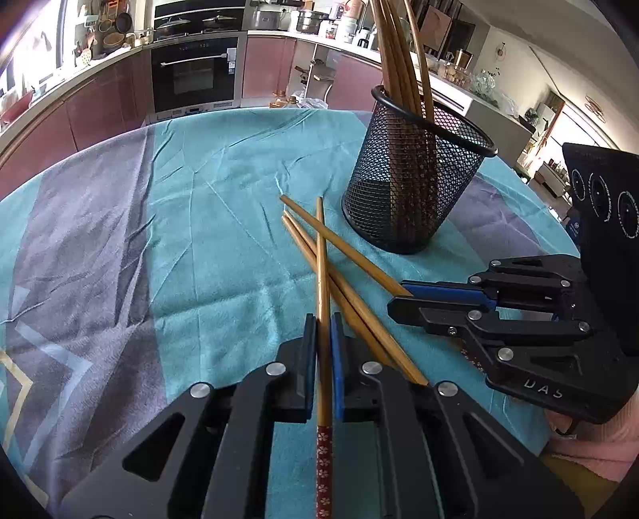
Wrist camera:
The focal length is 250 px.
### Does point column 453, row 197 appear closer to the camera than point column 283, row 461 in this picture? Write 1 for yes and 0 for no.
0

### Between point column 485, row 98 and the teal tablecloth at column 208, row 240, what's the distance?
about 1210 mm

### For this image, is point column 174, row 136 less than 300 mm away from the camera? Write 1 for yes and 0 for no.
1

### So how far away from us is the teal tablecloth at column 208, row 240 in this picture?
about 148 mm

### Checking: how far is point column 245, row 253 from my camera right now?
about 148 mm

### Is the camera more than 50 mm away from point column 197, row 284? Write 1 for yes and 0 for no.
1

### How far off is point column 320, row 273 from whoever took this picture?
about 138 mm

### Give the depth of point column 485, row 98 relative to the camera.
about 728 mm

